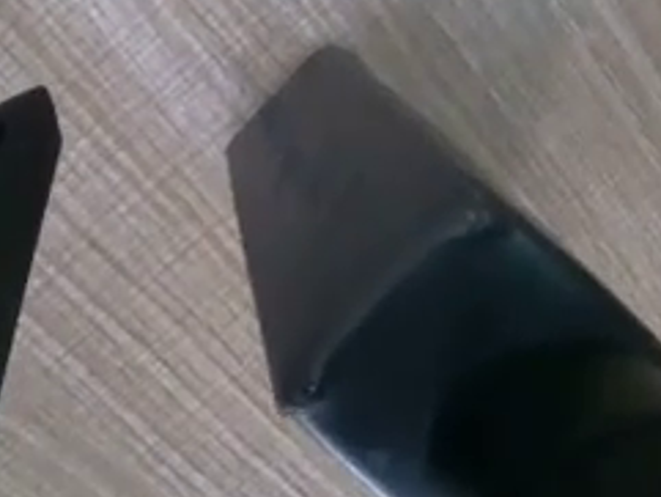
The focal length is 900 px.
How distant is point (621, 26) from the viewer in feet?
0.589

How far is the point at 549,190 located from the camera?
19.1 centimetres

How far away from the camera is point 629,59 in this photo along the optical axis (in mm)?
183

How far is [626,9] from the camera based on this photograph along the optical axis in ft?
0.585
